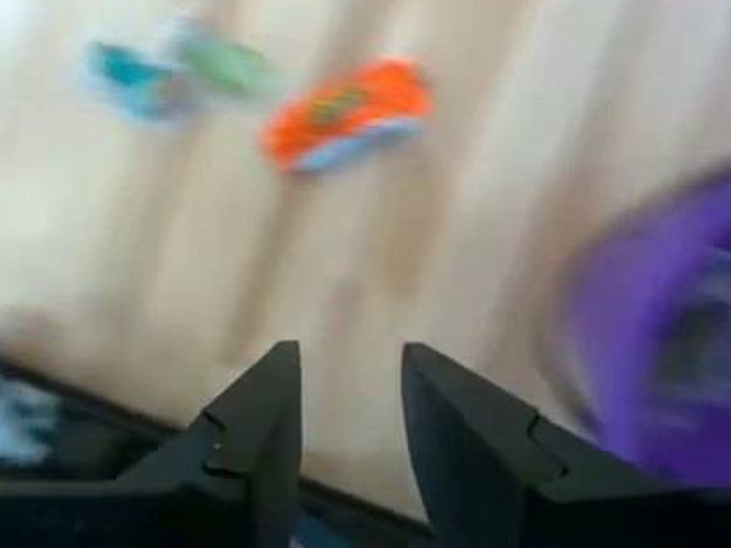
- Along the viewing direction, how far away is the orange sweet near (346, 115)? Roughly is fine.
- 0.27 meters
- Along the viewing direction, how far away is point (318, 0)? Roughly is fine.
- 0.28 meters
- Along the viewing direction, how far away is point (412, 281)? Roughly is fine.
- 0.30 meters
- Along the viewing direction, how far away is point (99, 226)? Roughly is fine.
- 0.30 meters
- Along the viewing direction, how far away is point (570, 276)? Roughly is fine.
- 0.29 meters
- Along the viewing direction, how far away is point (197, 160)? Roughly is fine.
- 0.29 meters
